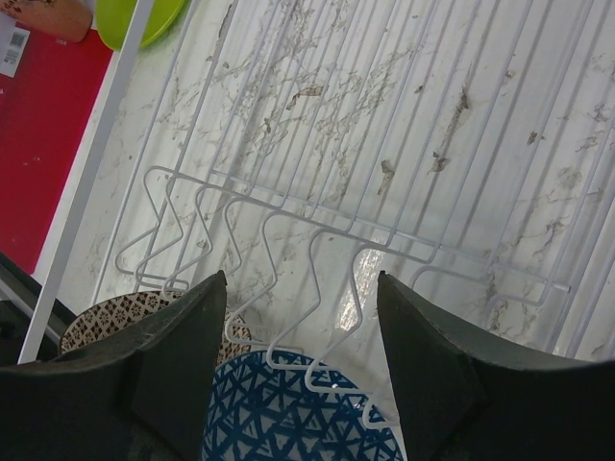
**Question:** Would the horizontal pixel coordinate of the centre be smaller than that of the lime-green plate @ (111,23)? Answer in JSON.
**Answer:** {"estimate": "no"}

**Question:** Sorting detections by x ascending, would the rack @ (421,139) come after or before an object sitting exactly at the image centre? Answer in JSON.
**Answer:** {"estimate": "after"}

